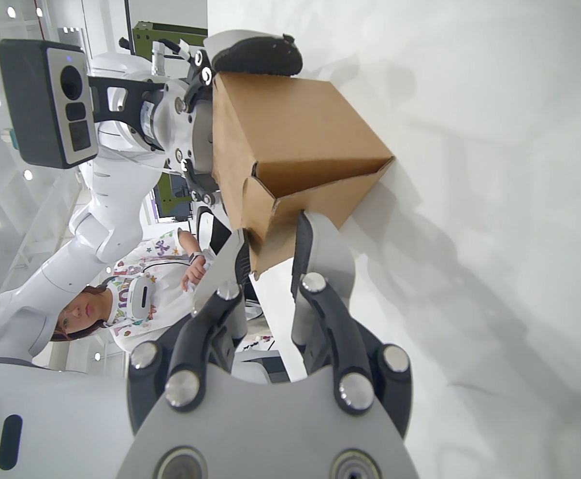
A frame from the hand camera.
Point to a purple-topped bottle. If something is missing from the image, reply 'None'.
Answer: None
Give me the depth of the spot at [38, 98]. Reply in plain English.
Answer: About 4.0 in from the camera.
Report the depth value at the carton located at [300, 126]. Reply in plain English. If something is missing from the image, reply 'None'.
Answer: The camera is 4.7 in from the carton located at [300, 126].
